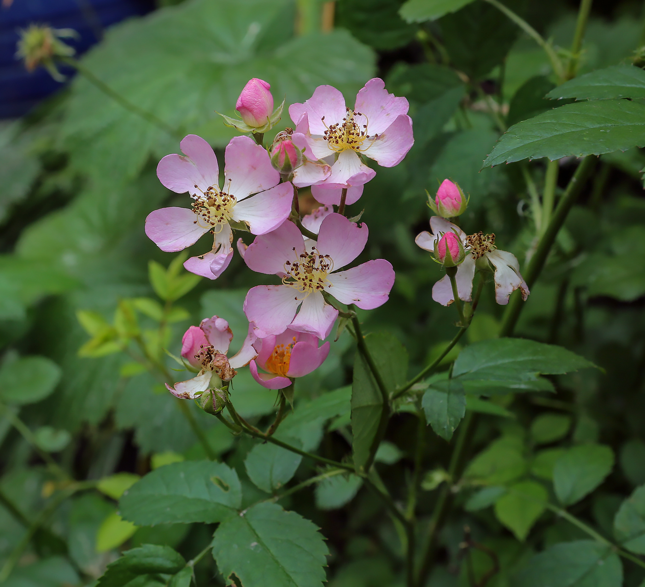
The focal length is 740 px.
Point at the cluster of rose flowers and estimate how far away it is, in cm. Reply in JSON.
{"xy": [301, 238], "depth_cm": 20.3}
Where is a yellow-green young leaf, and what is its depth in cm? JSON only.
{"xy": [581, 472], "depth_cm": 28.6}
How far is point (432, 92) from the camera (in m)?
0.302
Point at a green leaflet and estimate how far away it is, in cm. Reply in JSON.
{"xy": [371, 393], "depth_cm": 21.5}
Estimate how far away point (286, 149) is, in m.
0.196
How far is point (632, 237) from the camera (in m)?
0.354
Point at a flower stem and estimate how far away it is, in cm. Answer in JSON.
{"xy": [547, 242], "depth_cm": 25.0}
